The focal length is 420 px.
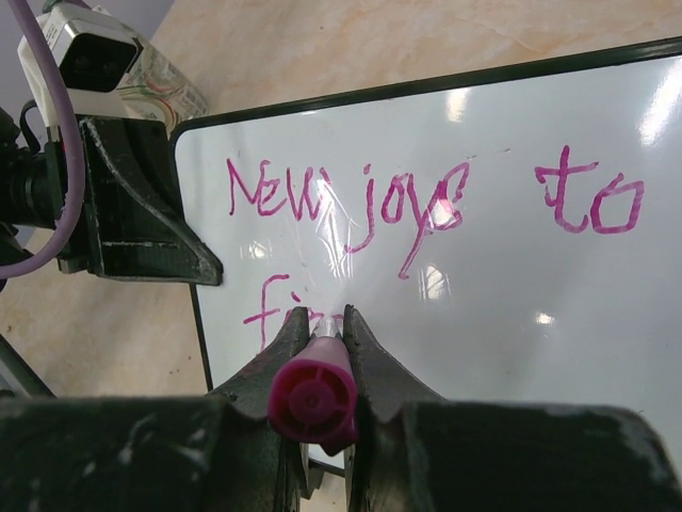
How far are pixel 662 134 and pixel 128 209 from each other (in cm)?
27.0

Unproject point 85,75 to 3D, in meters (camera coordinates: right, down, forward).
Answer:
(-0.157, -0.114, 0.255)

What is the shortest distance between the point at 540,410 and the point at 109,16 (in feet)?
1.035

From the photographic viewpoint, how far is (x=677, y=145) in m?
0.137

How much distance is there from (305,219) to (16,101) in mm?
582

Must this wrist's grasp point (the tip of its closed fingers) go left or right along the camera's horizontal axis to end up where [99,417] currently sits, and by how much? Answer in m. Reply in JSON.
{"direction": "left", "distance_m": 0.016}

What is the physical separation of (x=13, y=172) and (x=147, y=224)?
0.112 metres

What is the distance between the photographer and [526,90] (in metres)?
0.153

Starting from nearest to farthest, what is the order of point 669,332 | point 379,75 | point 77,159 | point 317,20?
point 669,332 → point 77,159 → point 379,75 → point 317,20

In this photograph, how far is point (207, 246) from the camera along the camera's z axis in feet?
0.847

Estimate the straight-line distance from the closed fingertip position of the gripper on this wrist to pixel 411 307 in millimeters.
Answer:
62

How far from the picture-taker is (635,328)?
6.13 inches

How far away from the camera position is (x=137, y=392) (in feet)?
1.256

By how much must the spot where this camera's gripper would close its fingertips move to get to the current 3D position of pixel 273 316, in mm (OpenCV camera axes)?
(-36, 13, 96)

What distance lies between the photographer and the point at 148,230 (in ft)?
0.849

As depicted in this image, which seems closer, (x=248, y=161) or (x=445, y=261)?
(x=445, y=261)

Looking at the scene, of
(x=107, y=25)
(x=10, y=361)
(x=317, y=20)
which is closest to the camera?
(x=107, y=25)

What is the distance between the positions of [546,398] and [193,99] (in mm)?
449

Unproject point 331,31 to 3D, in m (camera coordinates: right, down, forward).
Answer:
(-0.009, -0.243, 0.442)

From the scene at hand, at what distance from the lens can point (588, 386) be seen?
0.169 metres

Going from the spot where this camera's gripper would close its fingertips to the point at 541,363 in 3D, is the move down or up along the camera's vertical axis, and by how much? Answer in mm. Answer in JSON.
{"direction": "down", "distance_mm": 24}

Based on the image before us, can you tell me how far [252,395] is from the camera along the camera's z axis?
75 millimetres

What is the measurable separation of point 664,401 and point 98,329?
47.6cm

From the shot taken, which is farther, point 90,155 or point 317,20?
point 317,20

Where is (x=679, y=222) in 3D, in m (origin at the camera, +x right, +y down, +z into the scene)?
(0.116, -0.013, 0.142)

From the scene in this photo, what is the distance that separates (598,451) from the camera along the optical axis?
33 mm

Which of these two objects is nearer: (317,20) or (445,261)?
(445,261)
